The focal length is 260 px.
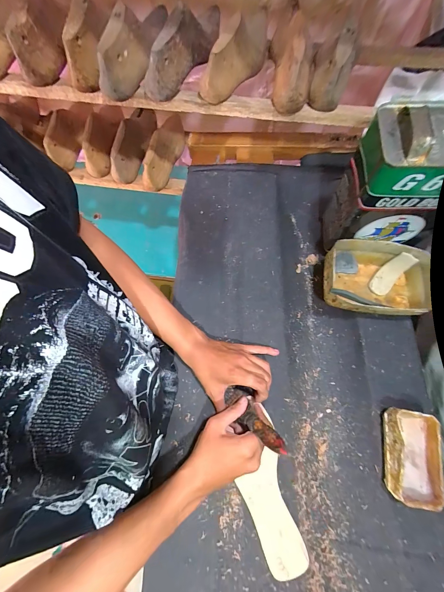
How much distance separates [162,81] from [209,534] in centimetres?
69.8

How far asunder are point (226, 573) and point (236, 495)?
0.306ft

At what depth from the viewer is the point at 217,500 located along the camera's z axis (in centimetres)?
40.3

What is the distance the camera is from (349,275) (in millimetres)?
518

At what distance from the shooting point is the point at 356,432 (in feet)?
1.466

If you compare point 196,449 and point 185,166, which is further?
point 185,166

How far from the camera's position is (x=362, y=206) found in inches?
15.75

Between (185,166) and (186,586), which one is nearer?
(186,586)

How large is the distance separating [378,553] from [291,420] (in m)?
0.217

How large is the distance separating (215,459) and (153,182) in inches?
22.19

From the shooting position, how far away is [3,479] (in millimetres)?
163

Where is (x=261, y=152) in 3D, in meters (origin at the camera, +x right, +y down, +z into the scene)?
(0.097, -0.355, 0.633)

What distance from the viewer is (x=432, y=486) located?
387 millimetres

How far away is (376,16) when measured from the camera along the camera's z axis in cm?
56.2

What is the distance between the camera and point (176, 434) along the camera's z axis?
0.428m

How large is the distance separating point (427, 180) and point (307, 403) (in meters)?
0.386

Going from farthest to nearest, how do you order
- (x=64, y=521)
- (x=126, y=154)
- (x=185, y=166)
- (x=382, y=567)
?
(x=185, y=166)
(x=126, y=154)
(x=382, y=567)
(x=64, y=521)

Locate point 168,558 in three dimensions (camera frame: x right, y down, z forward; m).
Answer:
(-0.078, 0.383, 0.375)

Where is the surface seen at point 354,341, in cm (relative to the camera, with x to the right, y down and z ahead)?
(25.2, 8.7, 48.9)

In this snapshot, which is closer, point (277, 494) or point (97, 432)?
point (97, 432)

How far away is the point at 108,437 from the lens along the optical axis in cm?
25.6

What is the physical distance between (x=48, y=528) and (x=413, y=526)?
50.1 cm

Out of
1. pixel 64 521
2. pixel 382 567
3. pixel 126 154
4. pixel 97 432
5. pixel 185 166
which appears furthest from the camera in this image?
pixel 185 166
